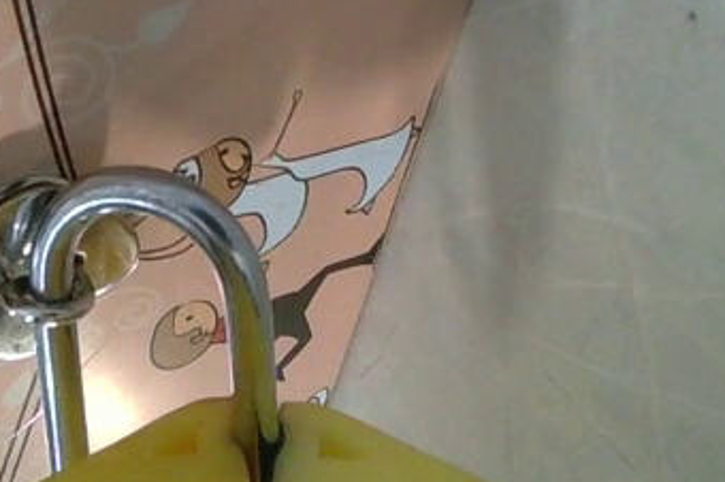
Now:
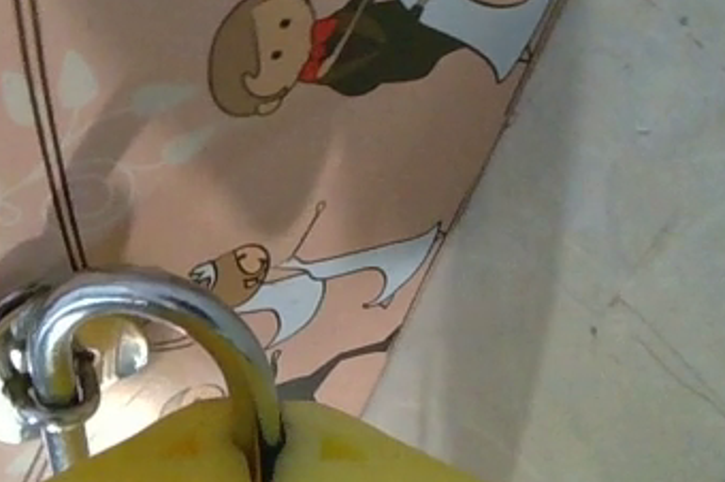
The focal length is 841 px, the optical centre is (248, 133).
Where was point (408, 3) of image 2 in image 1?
moved
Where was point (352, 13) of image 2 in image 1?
moved
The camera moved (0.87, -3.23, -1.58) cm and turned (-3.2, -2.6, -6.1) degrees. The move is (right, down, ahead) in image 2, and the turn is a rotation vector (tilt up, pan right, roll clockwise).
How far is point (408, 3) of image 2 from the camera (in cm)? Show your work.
In image 1: it moved, so can't triangulate
Estimated depth ≈ 8.0 cm
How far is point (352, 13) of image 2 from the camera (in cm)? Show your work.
In image 1: it moved, so can't triangulate
Estimated depth ≈ 7.8 cm
